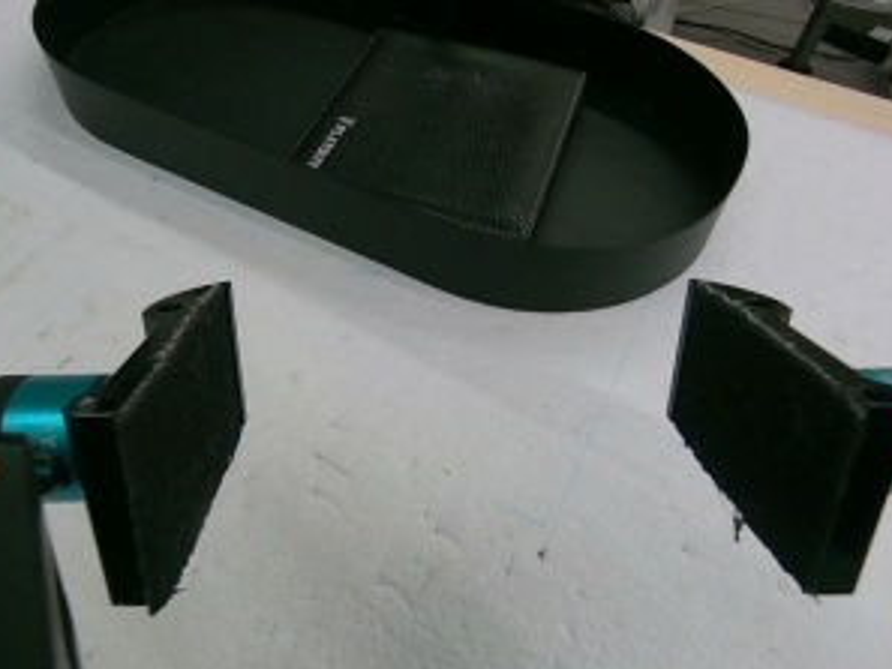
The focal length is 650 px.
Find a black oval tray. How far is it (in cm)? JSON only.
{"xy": [199, 82], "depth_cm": 28.7}
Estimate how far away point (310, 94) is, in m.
0.285
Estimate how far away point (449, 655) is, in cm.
15.1
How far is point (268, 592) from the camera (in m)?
0.157
